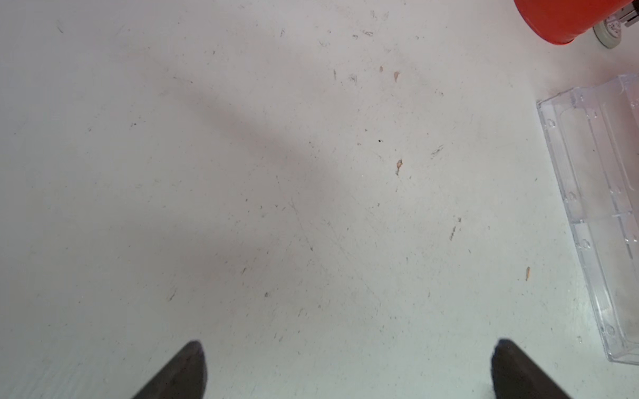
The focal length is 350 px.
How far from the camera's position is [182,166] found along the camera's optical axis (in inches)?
7.45

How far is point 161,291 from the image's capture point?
0.178m

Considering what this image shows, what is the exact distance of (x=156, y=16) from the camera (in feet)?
0.649

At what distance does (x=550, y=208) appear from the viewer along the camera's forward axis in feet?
0.889

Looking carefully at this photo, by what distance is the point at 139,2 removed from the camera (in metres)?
0.196

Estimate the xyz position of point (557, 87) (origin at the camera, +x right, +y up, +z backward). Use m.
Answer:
(0.223, 0.098, -0.304)

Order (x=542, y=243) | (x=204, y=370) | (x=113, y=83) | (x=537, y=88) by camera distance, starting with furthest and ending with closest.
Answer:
(x=537, y=88), (x=542, y=243), (x=113, y=83), (x=204, y=370)

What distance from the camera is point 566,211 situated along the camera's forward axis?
277mm

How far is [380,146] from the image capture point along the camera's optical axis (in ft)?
0.754

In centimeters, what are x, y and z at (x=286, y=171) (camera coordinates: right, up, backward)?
(-1.8, 1.6, -20.6)

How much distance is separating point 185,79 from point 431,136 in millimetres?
162

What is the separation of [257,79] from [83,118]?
0.088m

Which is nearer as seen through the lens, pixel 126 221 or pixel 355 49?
pixel 126 221

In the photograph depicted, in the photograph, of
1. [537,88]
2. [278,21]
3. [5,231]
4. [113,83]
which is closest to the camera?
[5,231]

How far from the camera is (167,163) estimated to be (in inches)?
7.39

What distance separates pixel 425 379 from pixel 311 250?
9.8 cm

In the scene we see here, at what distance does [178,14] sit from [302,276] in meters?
0.156

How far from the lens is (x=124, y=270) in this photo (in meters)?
0.174

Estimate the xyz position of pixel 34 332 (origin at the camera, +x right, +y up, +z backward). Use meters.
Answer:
(-0.115, -0.049, -0.161)

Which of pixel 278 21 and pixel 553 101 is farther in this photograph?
pixel 553 101

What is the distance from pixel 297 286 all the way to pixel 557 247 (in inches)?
8.24

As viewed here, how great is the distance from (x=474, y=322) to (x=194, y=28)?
0.242 m

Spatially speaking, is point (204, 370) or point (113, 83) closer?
point (204, 370)
